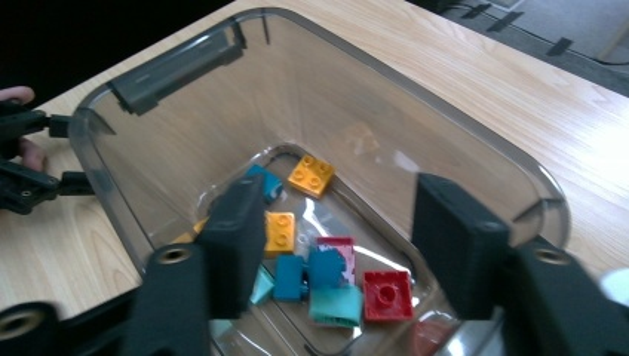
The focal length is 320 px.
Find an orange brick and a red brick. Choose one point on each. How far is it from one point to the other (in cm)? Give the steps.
Orange brick: pixel (312, 175), depth ~ 28.5 cm
Red brick: pixel (386, 294), depth ~ 22.9 cm
Difference across the image ~ 10.0 cm
Depth difference = 28.5 - 22.9 = 5.6 cm
Total distance = sqrt(difference across the image**2 + depth difference**2) = sqrt(10.0**2 + 5.6**2) = 11.5 cm
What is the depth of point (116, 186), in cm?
16.0
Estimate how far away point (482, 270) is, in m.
0.071
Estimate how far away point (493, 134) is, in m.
0.154
